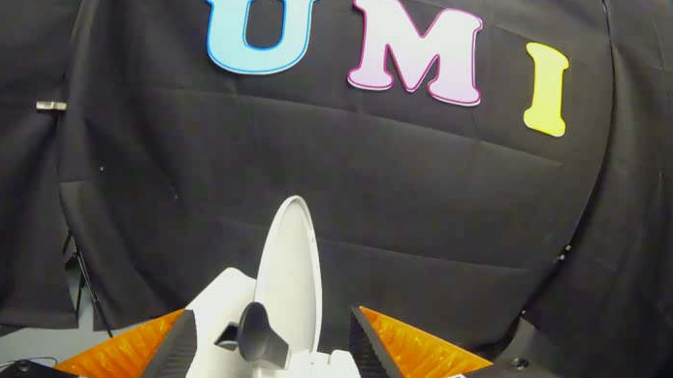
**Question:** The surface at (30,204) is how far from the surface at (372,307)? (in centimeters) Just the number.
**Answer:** 129.3

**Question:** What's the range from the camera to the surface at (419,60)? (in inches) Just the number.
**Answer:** 30.3

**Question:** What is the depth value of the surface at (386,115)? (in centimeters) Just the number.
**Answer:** 81.8

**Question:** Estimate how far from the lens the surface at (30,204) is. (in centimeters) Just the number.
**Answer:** 68.7

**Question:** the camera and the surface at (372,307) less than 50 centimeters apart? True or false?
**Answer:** false

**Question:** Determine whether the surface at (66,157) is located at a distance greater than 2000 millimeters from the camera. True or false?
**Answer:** false

